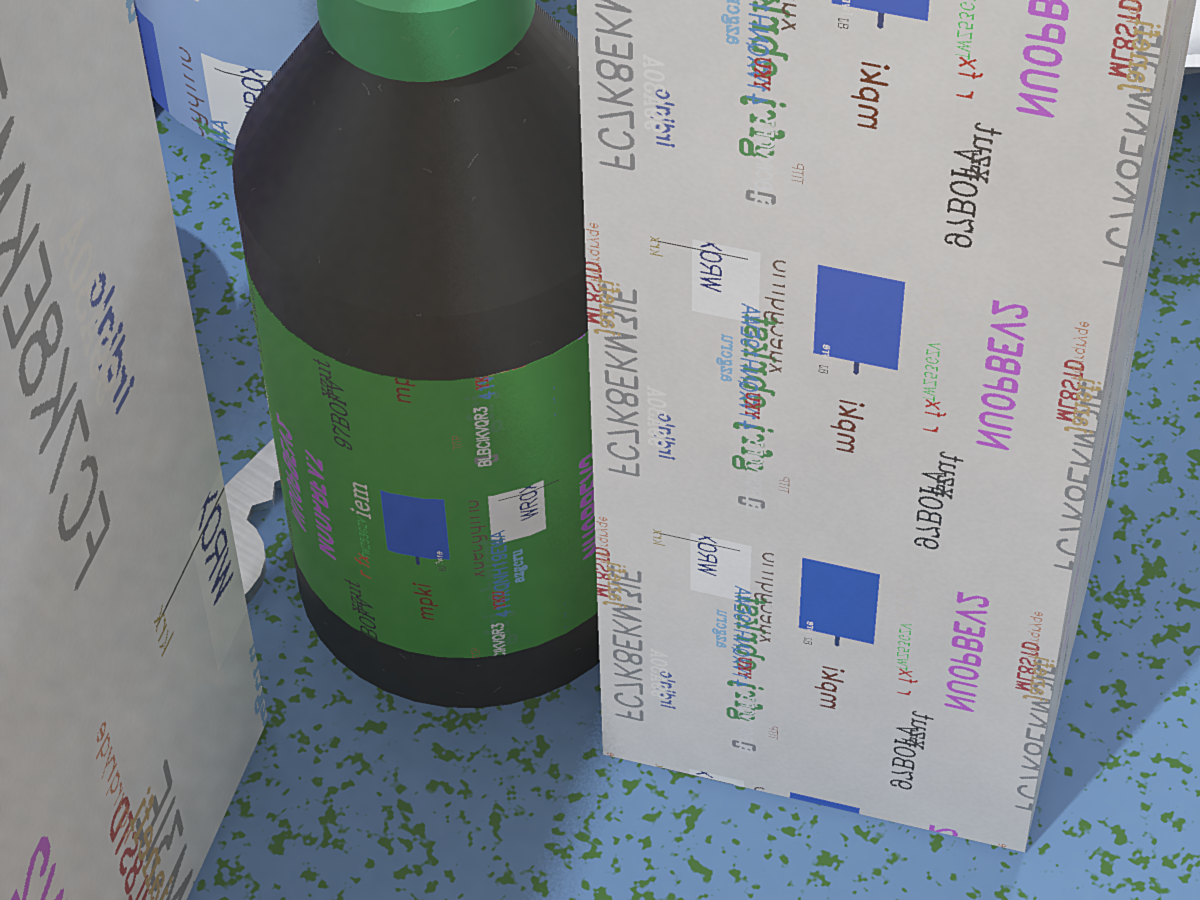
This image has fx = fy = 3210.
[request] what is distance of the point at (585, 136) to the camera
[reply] 404 mm
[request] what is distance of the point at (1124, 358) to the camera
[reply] 476 mm
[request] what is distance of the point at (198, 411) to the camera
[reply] 456 mm
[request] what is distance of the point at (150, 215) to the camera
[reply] 419 mm
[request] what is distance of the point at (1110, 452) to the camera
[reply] 507 mm
